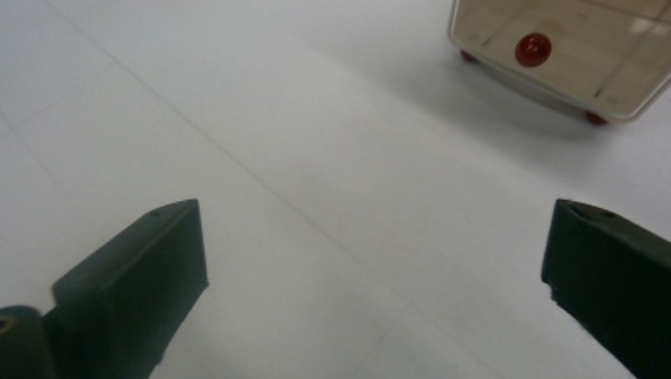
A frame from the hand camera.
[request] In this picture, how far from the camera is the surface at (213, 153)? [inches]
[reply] 9.8 in
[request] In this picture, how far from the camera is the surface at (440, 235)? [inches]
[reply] 8.0 in
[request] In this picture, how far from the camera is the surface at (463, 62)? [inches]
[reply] 10.5 in
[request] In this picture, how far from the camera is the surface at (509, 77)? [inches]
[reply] 10.1 in
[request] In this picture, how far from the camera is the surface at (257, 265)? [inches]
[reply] 8.1 in
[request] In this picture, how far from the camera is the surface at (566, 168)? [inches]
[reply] 8.5 in
